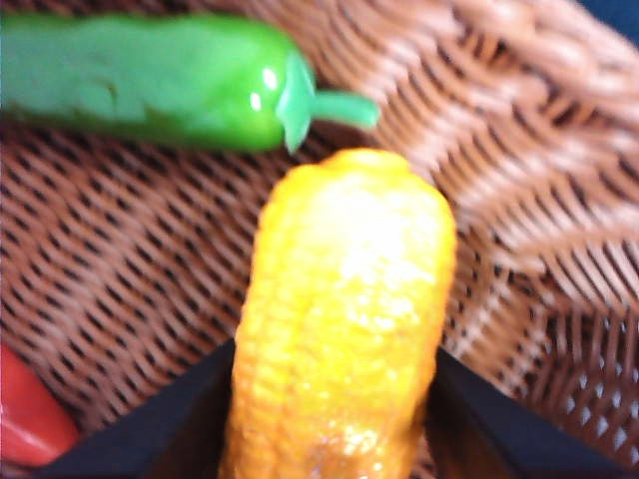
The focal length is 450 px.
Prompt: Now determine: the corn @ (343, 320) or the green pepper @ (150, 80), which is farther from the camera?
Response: the green pepper

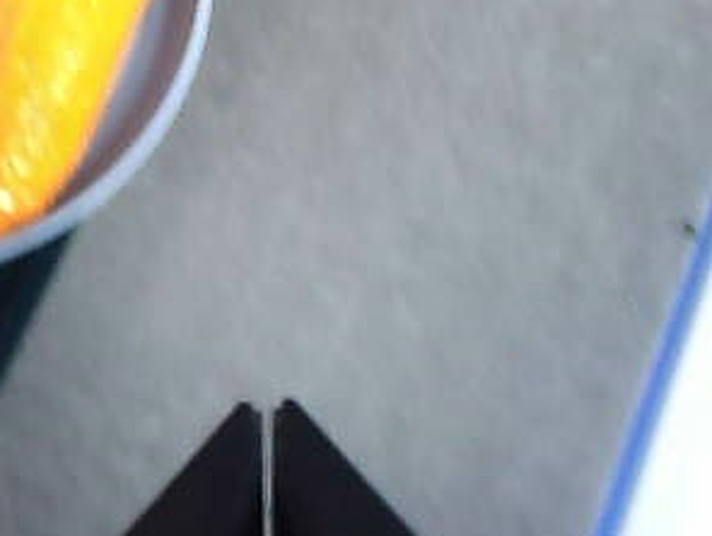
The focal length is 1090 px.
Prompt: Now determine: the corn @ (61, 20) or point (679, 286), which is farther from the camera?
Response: point (679, 286)

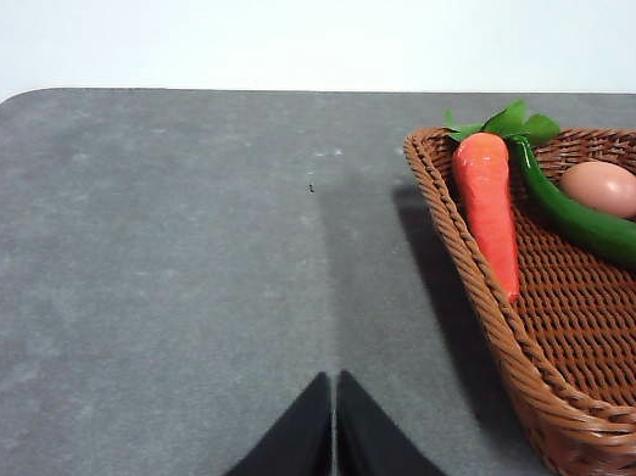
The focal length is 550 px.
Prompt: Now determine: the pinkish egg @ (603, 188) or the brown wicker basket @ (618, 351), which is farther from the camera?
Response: the pinkish egg

